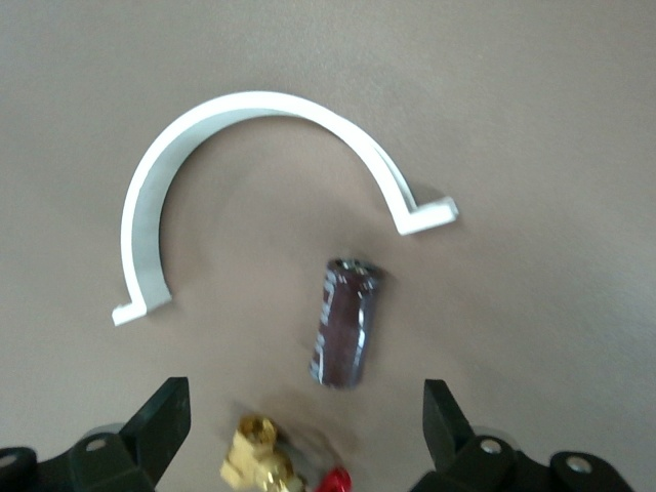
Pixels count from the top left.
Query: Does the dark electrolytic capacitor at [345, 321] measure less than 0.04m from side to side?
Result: yes
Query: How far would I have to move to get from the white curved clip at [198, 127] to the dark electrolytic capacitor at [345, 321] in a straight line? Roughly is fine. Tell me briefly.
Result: Around 0.12m.
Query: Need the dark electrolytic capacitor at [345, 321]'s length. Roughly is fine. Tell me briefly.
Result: Roughly 0.07m at its longest.
